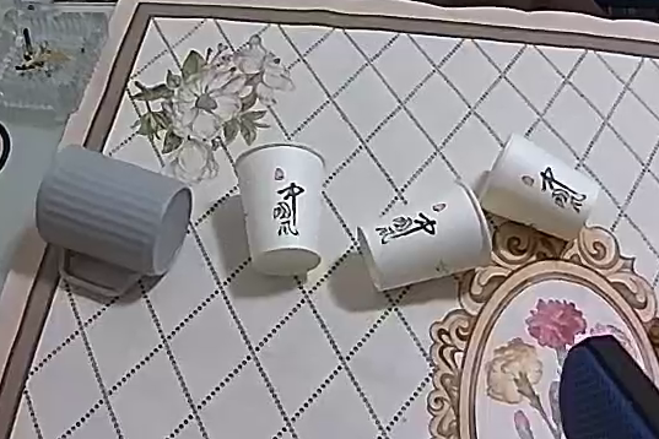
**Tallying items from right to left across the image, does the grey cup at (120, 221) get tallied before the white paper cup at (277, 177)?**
No.

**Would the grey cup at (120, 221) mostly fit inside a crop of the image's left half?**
Yes.

